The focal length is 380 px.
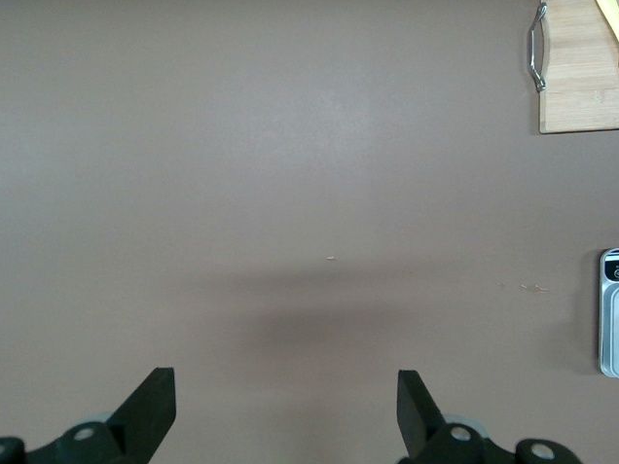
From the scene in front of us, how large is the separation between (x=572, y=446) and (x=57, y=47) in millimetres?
1020

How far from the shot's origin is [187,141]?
571mm

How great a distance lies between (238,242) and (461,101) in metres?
0.394

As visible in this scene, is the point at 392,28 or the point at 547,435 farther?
the point at 547,435

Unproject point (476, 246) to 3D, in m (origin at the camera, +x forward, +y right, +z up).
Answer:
(0.575, 0.256, -0.022)

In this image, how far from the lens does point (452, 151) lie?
559mm

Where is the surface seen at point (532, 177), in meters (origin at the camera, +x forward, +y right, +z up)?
(0.560, 0.335, 0.082)

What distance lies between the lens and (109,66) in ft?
1.843

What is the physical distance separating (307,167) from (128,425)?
48.3cm

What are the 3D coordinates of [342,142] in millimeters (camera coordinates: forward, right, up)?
(564, 49, 133)

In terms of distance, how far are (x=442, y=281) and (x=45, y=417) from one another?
700 millimetres

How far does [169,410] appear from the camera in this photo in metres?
0.147

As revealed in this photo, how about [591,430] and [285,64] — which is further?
[591,430]

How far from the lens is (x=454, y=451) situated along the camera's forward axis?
9.6 centimetres

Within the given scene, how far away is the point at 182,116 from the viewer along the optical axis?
1.860 ft

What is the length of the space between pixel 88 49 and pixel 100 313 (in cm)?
40.8

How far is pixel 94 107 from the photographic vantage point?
1.870 feet

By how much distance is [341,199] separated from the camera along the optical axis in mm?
574

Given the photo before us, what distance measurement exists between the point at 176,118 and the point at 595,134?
0.621m

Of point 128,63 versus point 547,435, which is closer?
point 128,63

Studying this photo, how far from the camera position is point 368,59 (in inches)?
21.58
